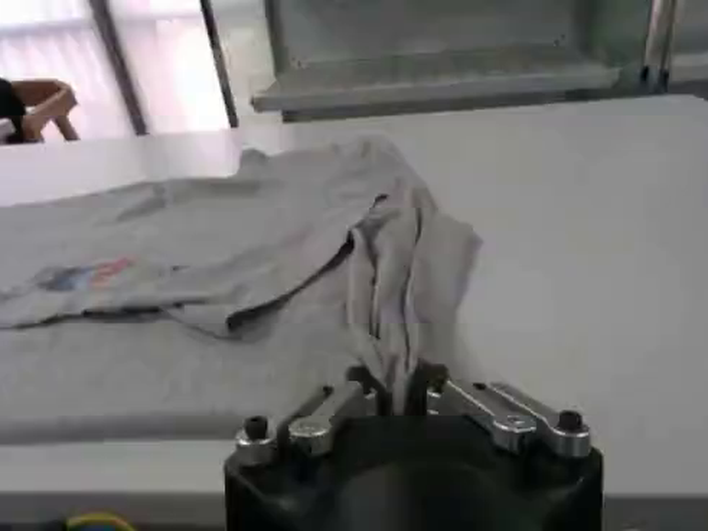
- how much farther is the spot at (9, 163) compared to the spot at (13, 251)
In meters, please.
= 0.27
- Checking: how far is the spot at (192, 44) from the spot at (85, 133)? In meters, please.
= 0.65
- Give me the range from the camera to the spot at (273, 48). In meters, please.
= 1.52
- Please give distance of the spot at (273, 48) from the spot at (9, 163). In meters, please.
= 1.01
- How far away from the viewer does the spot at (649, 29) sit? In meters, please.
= 0.95
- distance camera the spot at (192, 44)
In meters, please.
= 1.77
